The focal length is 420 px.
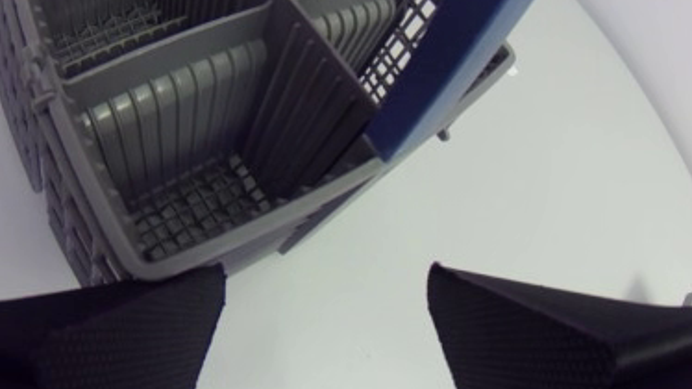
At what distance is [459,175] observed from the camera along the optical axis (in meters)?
0.272

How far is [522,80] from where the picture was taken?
1.118ft

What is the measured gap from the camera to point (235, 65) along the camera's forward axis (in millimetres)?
138

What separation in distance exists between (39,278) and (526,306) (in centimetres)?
20.0

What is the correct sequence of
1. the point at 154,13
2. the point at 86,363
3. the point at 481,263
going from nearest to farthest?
the point at 86,363 < the point at 154,13 < the point at 481,263

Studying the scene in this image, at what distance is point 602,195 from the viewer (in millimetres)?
330

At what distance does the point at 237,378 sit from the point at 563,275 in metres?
0.233

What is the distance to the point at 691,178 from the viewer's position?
44.2 cm

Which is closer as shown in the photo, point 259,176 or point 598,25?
point 259,176

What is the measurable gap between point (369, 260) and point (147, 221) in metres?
0.117

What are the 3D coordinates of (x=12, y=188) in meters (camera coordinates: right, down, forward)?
(-0.170, 0.000, 0.165)

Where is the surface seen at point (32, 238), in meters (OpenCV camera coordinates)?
(-0.152, 0.024, 0.163)

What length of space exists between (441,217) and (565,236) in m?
0.118

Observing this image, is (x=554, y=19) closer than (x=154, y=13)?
No

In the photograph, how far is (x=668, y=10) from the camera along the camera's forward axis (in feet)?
1.267

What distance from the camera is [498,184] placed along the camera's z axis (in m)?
0.283

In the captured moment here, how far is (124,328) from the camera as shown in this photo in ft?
0.209
